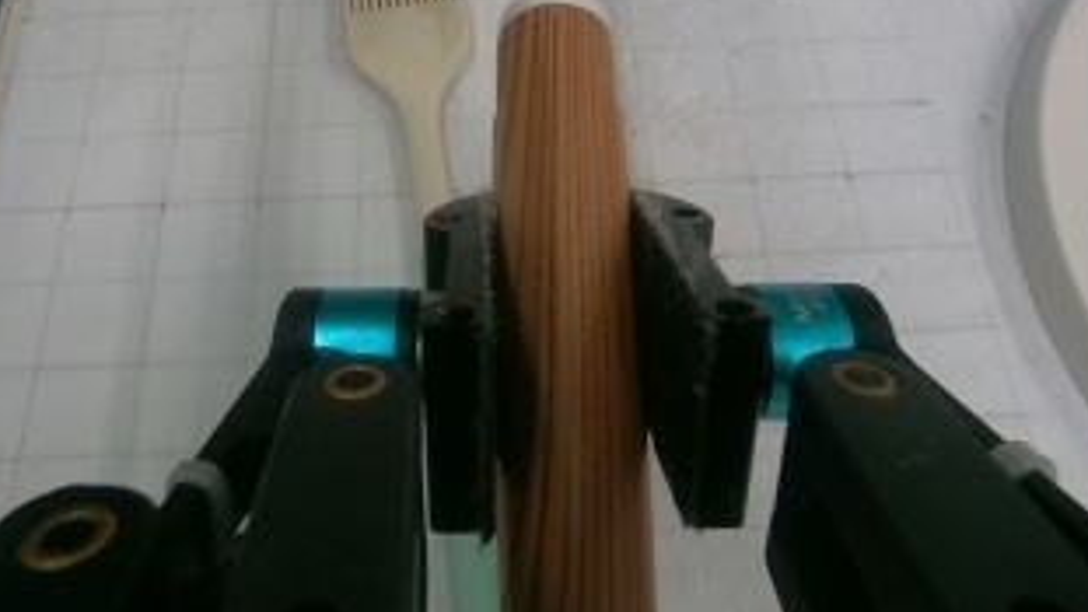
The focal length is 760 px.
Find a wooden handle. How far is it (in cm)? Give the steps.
Position in the image: (578, 519)
Edge pixels: (513, 321), (632, 316)
Apparent span = sqrt((632 - 513)^2 + (321 - 316)^2) = 119 px
Real span ≈ 1.2 cm
Depth = focal length * real span / apparent span = 760 * 1.2 / 119 = 7.7 cm
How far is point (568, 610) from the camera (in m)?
0.07
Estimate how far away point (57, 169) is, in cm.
19.0
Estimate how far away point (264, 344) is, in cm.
17.0
